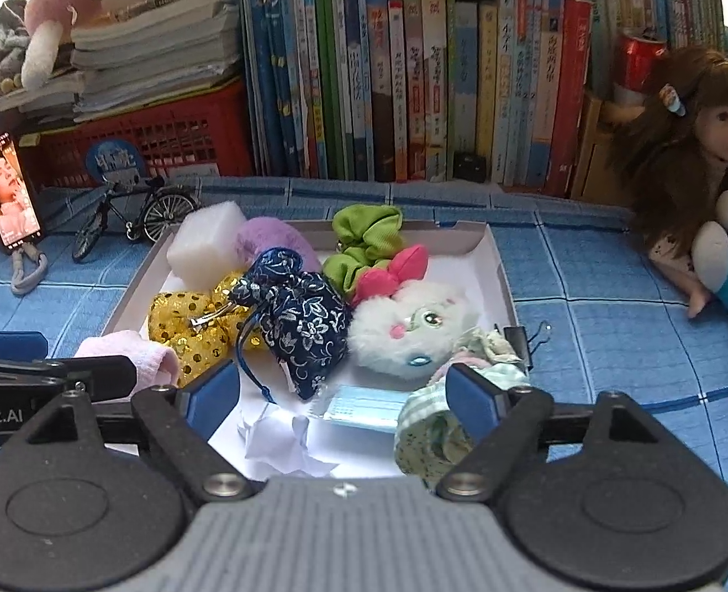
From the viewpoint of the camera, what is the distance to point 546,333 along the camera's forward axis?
0.969ft

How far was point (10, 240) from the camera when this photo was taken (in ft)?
1.34

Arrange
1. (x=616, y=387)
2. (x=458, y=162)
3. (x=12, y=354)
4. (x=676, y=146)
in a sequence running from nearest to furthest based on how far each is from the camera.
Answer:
1. (x=12, y=354)
2. (x=616, y=387)
3. (x=676, y=146)
4. (x=458, y=162)

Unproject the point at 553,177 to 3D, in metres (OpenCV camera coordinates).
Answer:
(0.223, -0.134, 0.432)

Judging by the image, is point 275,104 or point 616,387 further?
point 275,104

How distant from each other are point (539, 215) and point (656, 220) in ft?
0.42

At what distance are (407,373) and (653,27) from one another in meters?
0.47

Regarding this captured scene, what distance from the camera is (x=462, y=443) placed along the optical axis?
0.20 m

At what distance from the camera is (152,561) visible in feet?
0.12

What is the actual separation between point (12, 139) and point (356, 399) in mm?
537

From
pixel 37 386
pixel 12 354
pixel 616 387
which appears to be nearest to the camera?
pixel 37 386

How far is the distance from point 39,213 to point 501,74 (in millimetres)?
604

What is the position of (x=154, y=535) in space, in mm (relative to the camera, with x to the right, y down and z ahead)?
(-27, 32, 42)

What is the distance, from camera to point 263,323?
0.865 ft

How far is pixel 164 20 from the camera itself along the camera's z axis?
297 mm

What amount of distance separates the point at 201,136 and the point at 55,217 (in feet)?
0.85

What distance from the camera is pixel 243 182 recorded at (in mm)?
426

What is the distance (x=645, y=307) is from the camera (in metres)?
0.31

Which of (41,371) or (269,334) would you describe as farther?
(269,334)

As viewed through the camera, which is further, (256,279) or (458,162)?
(458,162)

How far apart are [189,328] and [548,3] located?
0.44 meters

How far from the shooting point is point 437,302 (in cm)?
27.4

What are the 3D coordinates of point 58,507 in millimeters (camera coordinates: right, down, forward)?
(-43, 32, 41)
